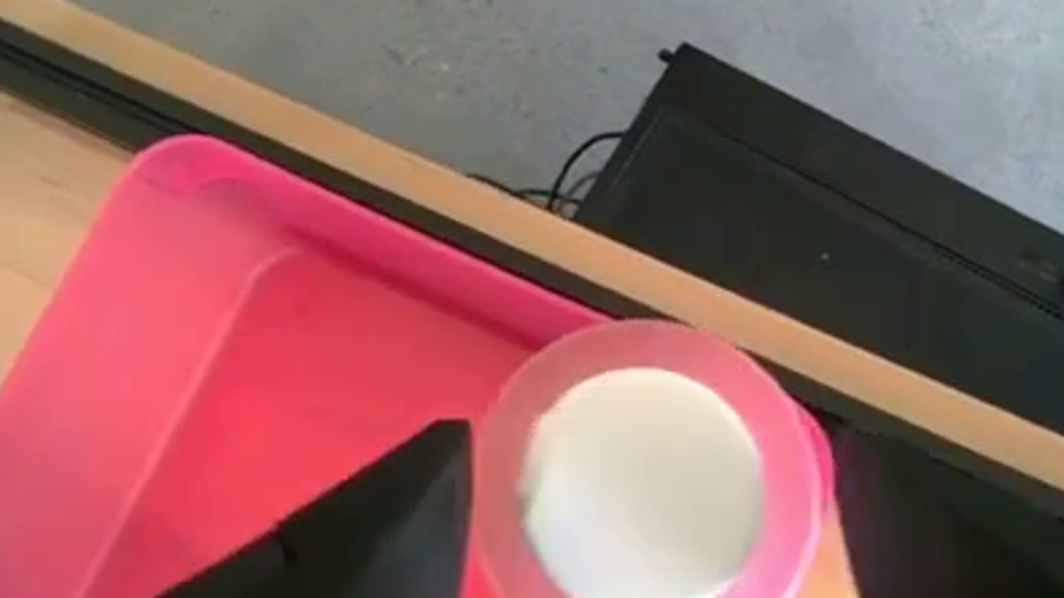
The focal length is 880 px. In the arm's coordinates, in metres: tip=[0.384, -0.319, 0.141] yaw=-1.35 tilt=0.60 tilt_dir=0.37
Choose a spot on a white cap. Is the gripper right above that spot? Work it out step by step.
White cap: pixel (647, 480)
Going straight down, the gripper lands at: (664, 459)
Gap right in the image ≈ -0.002 m
Gap up in the image ≈ -0.003 m
Image right, in the arm's axes = (cos(yaw), sin(yaw)) = (cos(-1.35), sin(-1.35)) = (0.219, -0.976)
Image up, in the arm's axes = (-sin(yaw), cos(yaw)) = (0.976, 0.219)
Move = gap right · image right + gap up · image up = -0.002 · (0.219, -0.976) + (-0.003) · (0.976, 0.219) = (-0.003, 0.001) m
New position = tip + move = (0.384, -0.319) + (-0.003, 0.001) = (0.381, -0.318) m
Length of the move = √((-0.003)² + 0.001²) = 0.003 m
Lined up (within 0.02 m)? 0.003 < 0.02, so yes
